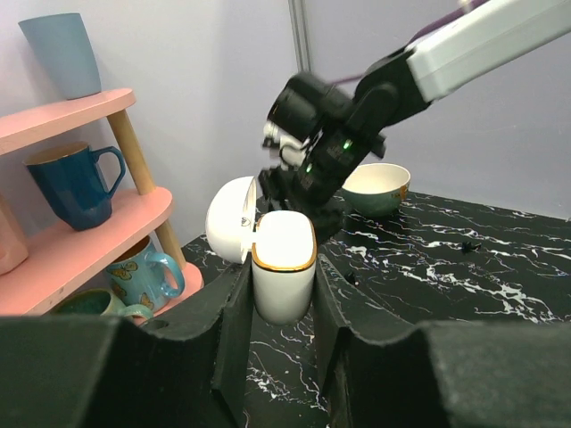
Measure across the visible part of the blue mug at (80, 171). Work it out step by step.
True size ≈ 11.4 cm
Edges: (65, 146), (108, 217)
Size in the image = sqrt((108 - 65)^2 + (217 - 146)^2) = 83 px
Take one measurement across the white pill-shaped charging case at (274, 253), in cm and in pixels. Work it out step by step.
True size ≈ 5.6 cm
Edges: (224, 184), (310, 302)
Size in the image = sqrt((310 - 224)^2 + (302 - 184)^2) = 146 px
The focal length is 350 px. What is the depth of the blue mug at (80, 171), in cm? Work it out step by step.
Distance from the camera = focal length * true size / size in the image = 350 * 11.4 / 83 = 48.1 cm
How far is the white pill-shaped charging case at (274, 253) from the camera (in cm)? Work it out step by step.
Distance from the camera = focal length * true size / size in the image = 350 * 5.6 / 146 = 13.4 cm
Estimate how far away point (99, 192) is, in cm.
49.4
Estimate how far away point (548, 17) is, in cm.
27.8
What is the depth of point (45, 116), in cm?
40.3
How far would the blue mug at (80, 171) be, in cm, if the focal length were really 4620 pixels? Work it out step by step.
Distance from the camera = focal length * true size / size in the image = 4620 * 11.4 / 83 = 634.6 cm
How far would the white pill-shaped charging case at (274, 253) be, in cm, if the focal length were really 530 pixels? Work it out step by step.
Distance from the camera = focal length * true size / size in the image = 530 * 5.6 / 146 = 20.3 cm
